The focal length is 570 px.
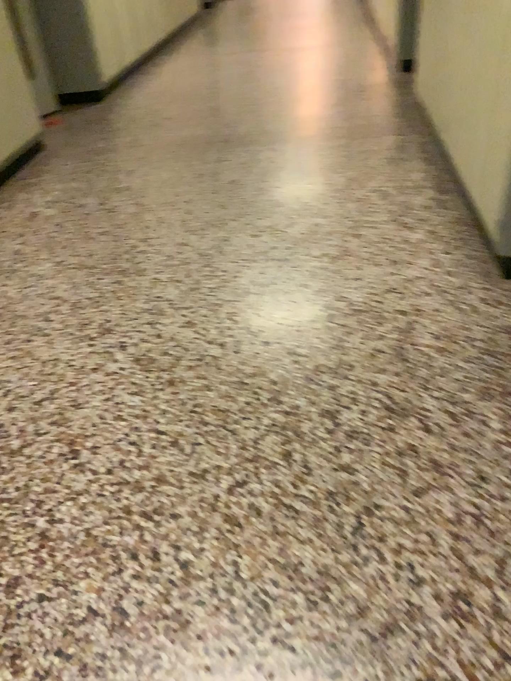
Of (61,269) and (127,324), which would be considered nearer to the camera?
(127,324)

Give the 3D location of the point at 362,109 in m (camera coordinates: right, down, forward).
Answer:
(0.82, -1.70, 4.30)

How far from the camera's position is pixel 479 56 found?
231cm

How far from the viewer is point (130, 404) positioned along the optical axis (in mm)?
1818

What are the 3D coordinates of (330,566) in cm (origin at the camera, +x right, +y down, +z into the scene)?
(17, 53, 129)

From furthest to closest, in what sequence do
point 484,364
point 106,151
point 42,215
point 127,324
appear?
point 106,151 > point 42,215 > point 127,324 > point 484,364

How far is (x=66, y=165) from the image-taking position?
3.84 meters

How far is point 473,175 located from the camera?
239 cm

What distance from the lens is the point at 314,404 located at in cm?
173

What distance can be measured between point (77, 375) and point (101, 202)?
62.2 inches

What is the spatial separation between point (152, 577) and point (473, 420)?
0.97 m

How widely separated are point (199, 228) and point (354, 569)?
193 centimetres

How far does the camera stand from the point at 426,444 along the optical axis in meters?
1.56

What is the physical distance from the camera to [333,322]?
2080mm

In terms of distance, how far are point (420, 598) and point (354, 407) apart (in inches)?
23.7

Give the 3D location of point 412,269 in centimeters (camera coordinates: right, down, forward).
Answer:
(65, -27, 233)

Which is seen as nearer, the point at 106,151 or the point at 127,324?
the point at 127,324

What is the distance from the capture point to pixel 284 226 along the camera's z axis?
277 centimetres

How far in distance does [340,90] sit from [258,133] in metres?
1.18

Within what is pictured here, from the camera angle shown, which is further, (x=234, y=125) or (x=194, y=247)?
(x=234, y=125)

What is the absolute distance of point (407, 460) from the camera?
152 cm

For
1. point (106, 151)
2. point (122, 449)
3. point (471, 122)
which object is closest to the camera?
point (122, 449)

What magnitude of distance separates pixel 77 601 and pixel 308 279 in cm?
149
